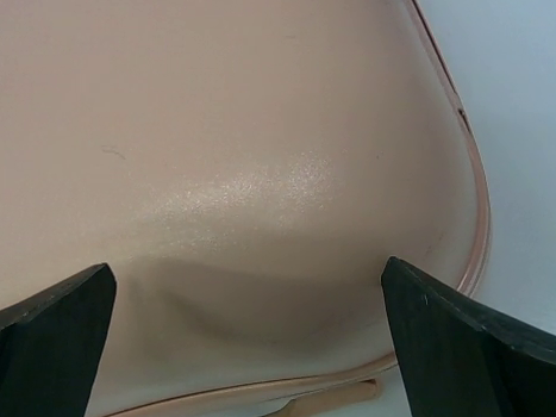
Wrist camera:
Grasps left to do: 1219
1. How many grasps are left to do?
1219 grasps
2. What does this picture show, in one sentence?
It is a close-up of a smooth, slightly shiny, pinkish-beige padded-looking surface with a raised edge, seen between two dark gripper fingers.
3. Depth check: is pixel (237, 318) in front of pixel (83, 106) from the camera's point of view?
yes
4. quick q: pixel (85, 316) under 6 centimeters from the cam?
no
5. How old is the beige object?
The photo can't show how old it is.
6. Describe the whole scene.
A smooth beige object with a rounded corner and a piped-looking rim fills most of the view, with a soft shine and some shadow on it. A pale, plain surface shows beyond its edge on the right. Two dark gripper fingers reach in from the lower left and lower right corners.
7. I'd like the distance from the camera to the point at (179, 100). Roughly is fine.
roughly 19 centimeters
